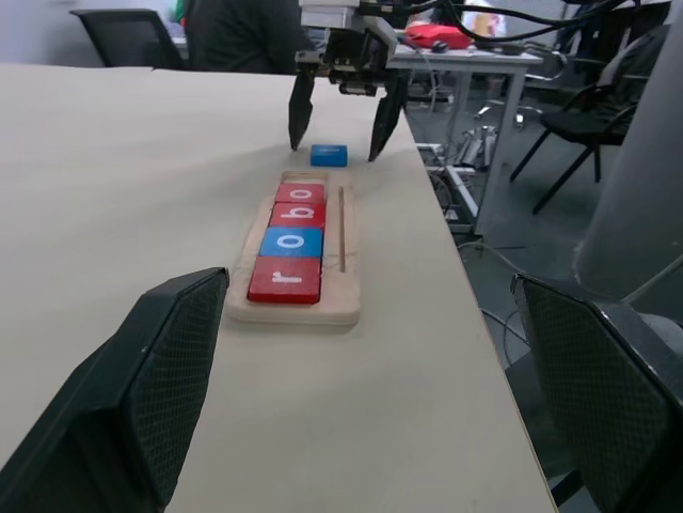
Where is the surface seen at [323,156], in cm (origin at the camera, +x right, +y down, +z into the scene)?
(-1.4, -8.9, 36.5)

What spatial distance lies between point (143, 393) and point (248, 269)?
0.15 m

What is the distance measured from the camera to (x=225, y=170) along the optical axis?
351 mm

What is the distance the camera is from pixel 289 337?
7.36 inches

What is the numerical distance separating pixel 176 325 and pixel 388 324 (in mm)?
138

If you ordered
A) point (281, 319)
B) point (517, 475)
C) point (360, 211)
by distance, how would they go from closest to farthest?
point (517, 475)
point (281, 319)
point (360, 211)

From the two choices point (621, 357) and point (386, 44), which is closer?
point (621, 357)

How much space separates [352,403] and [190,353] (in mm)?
93

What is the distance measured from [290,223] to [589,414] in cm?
19.7

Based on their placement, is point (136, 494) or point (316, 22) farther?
point (316, 22)

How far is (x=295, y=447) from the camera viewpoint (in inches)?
5.38

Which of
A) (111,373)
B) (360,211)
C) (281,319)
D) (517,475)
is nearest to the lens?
(111,373)

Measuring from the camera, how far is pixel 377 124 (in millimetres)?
363

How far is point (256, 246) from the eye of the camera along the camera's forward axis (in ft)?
0.76

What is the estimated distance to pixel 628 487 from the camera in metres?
0.07

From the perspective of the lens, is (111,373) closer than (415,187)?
Yes

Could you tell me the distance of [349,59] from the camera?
13.40 inches

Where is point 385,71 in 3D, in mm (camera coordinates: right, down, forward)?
(39, -163, 360)

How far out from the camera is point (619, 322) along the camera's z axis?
70 millimetres

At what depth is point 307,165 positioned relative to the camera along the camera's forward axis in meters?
0.37

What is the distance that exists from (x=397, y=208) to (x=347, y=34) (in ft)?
0.48

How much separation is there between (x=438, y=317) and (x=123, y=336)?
6.31 inches

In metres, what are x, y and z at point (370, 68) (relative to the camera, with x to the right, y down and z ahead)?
(0.026, -0.162, 0.354)
